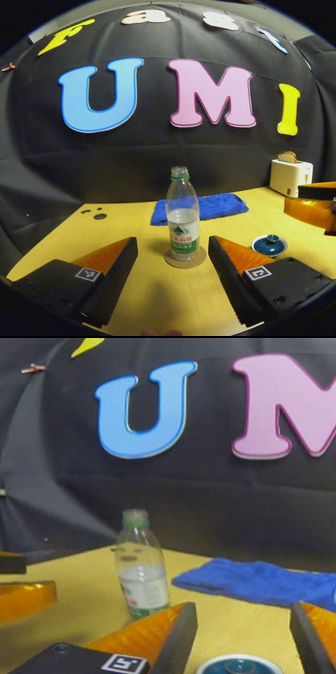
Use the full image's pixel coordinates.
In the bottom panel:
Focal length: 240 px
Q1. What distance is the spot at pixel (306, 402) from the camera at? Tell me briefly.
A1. It's roughly 366 millimeters from the lens.

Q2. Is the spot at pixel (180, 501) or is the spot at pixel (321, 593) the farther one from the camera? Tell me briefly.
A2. The spot at pixel (180, 501) is the more distant one.

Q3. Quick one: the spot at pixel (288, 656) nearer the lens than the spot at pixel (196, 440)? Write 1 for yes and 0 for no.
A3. 1

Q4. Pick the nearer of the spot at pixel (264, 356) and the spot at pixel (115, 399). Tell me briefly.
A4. The nearer one is the spot at pixel (264, 356).

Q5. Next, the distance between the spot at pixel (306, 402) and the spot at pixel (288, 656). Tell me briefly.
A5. Estimated: 493 millimeters.

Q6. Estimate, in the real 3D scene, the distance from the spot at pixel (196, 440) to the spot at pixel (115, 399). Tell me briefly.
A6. Around 318 millimeters.

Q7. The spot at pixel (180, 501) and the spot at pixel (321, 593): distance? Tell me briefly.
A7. Around 395 millimeters, point to point.

